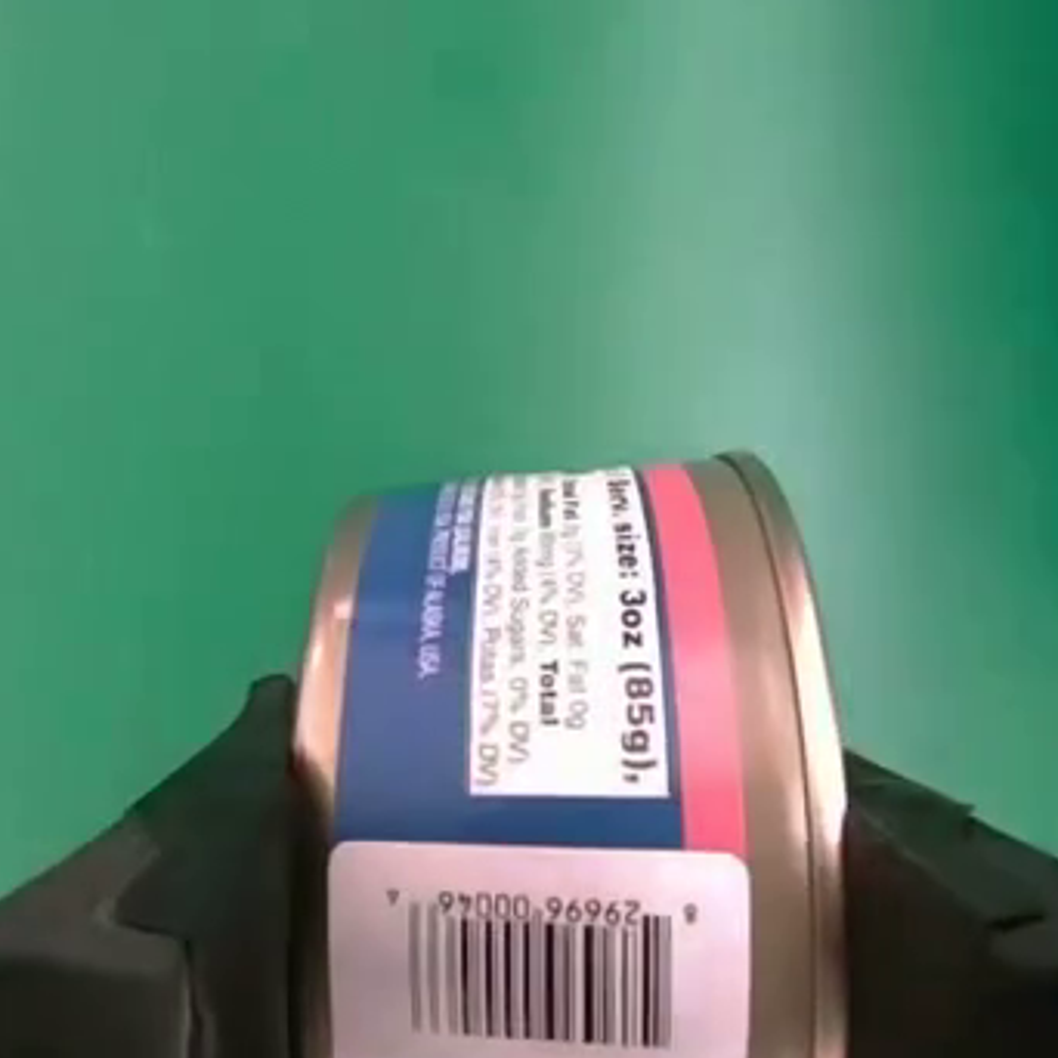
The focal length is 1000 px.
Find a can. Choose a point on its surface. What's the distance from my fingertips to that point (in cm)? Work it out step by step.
Where the fingertips would meet: pixel (524, 735), depth: about 10.9 cm
Can: pixel (570, 744), depth: about 8.1 cm
Ahead = object depth - fingertip depth = 8.1 - 10.9 = -2.8 cm
Right of the fingertips: about 0.1 cm
Down from the fingertips: about -0.4 cm
Distance = sqrt(ahead^2 + right^2 + down^2) = sqrt((-2.8)^2 + 0.1^2 + (-0.4)^2) = 2.8 cm
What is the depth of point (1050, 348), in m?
0.21
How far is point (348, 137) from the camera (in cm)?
22.4
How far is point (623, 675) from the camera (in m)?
0.08
